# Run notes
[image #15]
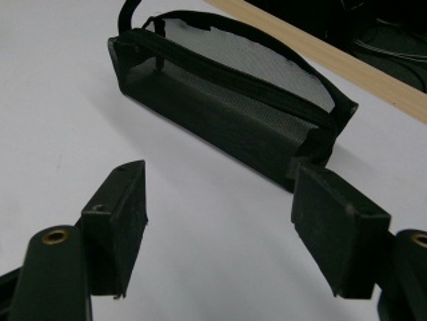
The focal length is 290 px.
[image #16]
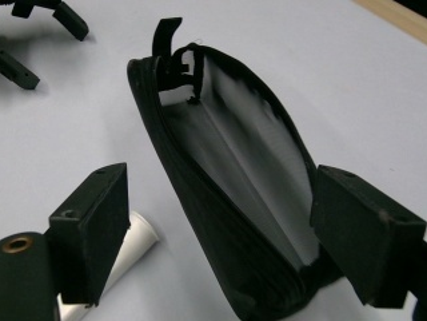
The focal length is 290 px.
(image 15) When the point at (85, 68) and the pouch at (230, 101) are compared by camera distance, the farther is the point at (85, 68).
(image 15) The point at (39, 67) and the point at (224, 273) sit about 29 cm from each other.
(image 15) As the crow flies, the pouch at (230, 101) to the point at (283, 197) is 9 cm.
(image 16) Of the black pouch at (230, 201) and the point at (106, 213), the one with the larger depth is the black pouch at (230, 201).
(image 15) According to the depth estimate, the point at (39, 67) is 30 cm from the camera.
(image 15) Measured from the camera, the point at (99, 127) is 26 cm away.
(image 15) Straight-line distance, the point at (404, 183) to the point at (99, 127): 27 cm.
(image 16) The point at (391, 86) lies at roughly 31 cm from the camera.
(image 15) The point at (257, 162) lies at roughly 24 cm from the camera.
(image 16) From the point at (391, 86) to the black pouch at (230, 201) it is 27 cm.
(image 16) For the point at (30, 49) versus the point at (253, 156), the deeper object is the point at (30, 49).
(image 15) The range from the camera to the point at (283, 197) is 23 cm.
